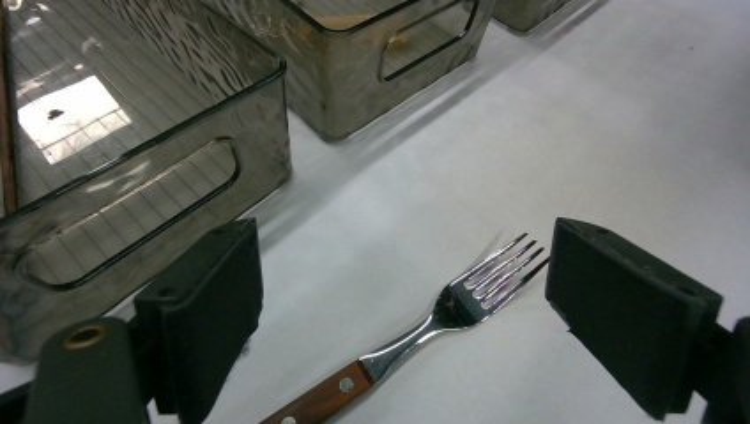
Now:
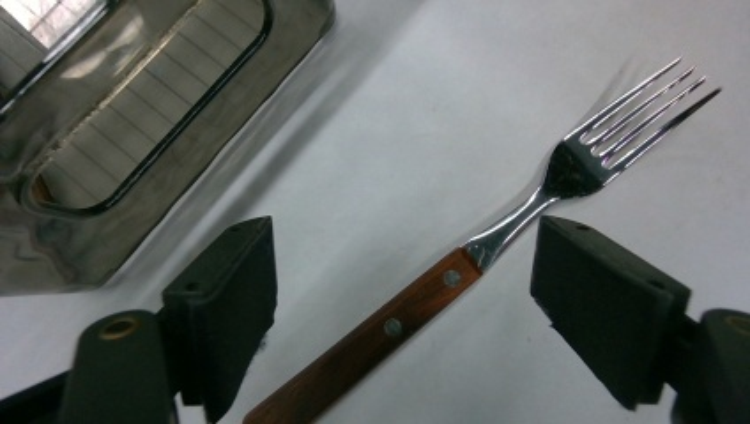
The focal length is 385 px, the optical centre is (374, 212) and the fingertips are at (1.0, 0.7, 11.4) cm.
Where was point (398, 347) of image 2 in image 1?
out of view
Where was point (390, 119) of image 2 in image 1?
[319, 252]
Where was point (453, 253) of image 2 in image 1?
[352, 364]
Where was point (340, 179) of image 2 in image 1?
[271, 293]
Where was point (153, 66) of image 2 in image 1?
[146, 191]
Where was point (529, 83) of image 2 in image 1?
[429, 239]
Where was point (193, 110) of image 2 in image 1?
[165, 224]
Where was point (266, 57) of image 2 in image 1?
[232, 195]
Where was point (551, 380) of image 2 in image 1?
out of view
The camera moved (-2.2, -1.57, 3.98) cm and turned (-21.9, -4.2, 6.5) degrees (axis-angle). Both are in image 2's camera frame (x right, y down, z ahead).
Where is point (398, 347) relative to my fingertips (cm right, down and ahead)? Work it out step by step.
Match in image 1: out of view, so can't triangulate
Estimated depth ≈ 13.9 cm
Right of the camera = (x - centre x) × depth / focal length = (398 - 374) × 13.9 / 385 = 0.9 cm
Down from the camera = (y - centre y) × depth / focal length = (347 - 212) × 13.9 / 385 = 4.9 cm
From the fingertips = (right, down, depth) - fingertips = (0.9, 4.9, 13.9) - (1.0, 0.7, 11.4) = (-0.1, 4.2, 2.5) cm
Is that point where the fingertips would close? no
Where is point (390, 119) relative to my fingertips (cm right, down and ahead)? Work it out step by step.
Match in image 1: (319, 252)
Lens distortion: small
Corrected for the turn = (319, 252) rotated by (21.9, 4.2, -6.5) degrees = (343, 107)
Disparity in x = 343 - 390 = -47 px
Pixels from centre = 343 - 374 = -31 px
Depth = (focal length × move right - pixels from centre × move ahead) / disparity = (385 × (-2.2) - (-31) × 3.98) / (-47) = (-847 - (-123.38)) / (-47) = -723.62 / (-47) = 15.4 cm
Right of the camera = (x - centre x) × depth / focal length = (390 - 374) × 15.4 / 385 = 0.6 cm
Down from the camera = (y - centre y) × depth / focal length = (119 - 212) × 15.4 / 385 = -3.7 cm
From the fingertips = (right, down, depth) - fingertips = (0.6, -3.7, 15.4) - (1.0, 0.7, 11.4) = (-0.4, -4.4, 4.0) cm
Is that point where the fingertips would close? no
